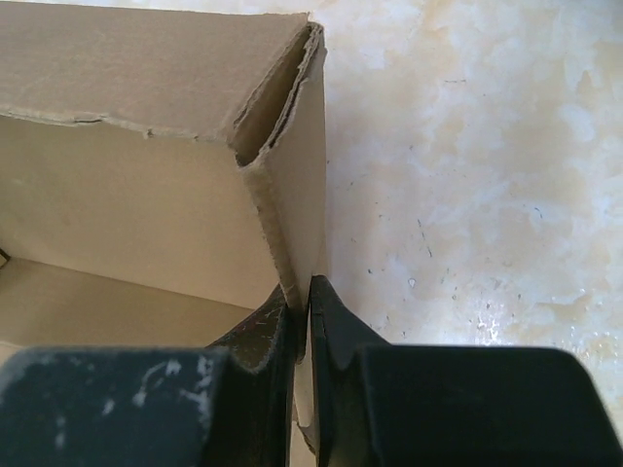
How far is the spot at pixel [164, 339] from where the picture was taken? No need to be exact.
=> 23 cm
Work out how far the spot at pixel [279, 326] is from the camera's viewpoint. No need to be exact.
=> 10 cm
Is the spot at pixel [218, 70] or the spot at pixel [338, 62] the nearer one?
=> the spot at pixel [218, 70]
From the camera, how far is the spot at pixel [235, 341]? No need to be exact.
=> 8 cm
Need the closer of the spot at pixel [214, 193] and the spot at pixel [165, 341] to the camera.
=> the spot at pixel [214, 193]
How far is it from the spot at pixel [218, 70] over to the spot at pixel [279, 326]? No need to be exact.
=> 6 cm
